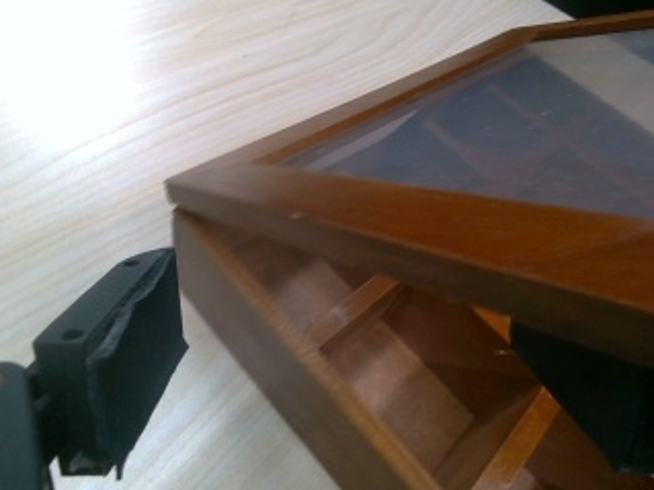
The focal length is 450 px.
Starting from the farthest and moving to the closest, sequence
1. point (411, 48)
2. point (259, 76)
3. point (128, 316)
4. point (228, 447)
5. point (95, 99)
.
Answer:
point (411, 48) → point (259, 76) → point (95, 99) → point (228, 447) → point (128, 316)

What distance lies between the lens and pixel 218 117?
26.2cm

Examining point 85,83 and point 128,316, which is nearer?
point 128,316

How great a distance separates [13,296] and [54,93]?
0.128m

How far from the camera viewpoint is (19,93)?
23.3cm

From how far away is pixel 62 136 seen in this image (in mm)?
224

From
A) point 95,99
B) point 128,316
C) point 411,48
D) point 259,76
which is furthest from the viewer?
point 411,48

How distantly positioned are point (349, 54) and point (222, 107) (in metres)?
0.123

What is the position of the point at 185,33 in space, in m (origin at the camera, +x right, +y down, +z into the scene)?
(-0.098, -0.146, 0.300)

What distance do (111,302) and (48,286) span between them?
13.8cm

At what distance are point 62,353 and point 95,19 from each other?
0.993 ft

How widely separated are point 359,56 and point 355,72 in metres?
0.023

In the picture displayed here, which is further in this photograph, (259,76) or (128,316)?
(259,76)

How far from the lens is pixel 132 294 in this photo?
0.073 m

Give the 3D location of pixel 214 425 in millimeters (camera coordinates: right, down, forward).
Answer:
(-43, 68, 166)

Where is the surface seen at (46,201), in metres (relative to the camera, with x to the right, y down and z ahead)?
(-0.132, -0.020, 0.201)

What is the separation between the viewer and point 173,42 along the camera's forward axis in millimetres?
292

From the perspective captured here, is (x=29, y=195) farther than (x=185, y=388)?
Yes

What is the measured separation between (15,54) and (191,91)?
10.3 cm

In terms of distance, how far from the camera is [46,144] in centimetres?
21.9

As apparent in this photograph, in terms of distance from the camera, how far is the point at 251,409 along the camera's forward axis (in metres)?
0.173

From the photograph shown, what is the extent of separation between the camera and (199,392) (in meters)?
0.172

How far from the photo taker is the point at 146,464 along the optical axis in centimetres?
15.3
